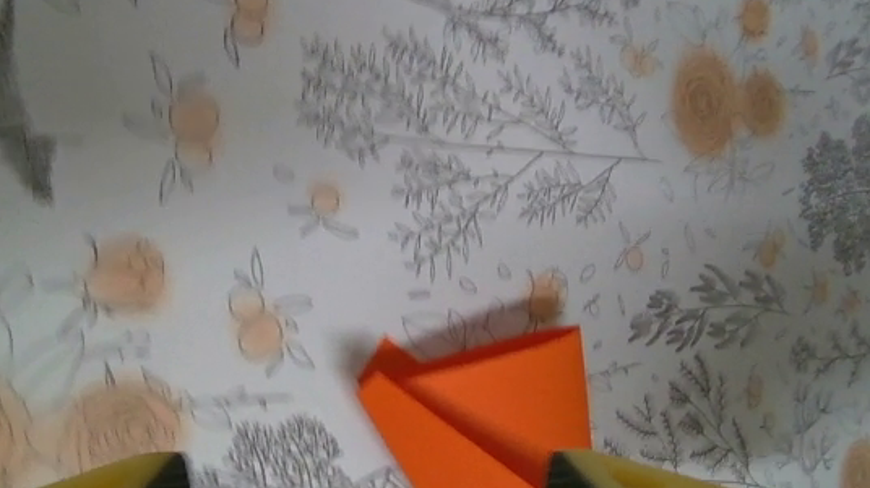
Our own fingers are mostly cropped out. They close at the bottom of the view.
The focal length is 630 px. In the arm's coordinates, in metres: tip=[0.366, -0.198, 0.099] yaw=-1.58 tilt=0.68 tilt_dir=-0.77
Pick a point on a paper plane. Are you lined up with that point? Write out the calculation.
Paper plane: pixel (489, 461)
Where the gripper would land if lowered straight down: (212, 388)
Gap right in the picture ~ 0.077 m
Gap up in the picture ~ -0.027 m
Picture right, in the arm's axes = (cos(yaw), sin(yaw)) = (cos(-1.58), sin(-1.58)) = (-0.009, -1.000)
Picture up, in the arm's axes = (-sin(yaw), cos(yaw)) = (1.000, -0.009)
Move = gap right * picture right + gap up * picture up = 0.077 * (-0.009, -1.000) + (-0.027) * (1.000, -0.009) = (-0.028, -0.077) m
New position = tip + move = (0.366, -0.198) + (-0.028, -0.077) = (0.338, -0.275) m
Length of the move = sqrt((-0.028)**2 + (-0.077)**2) = 0.082 m
Lined up (within 0.02 m)? 0.082 >= 0.02, so no
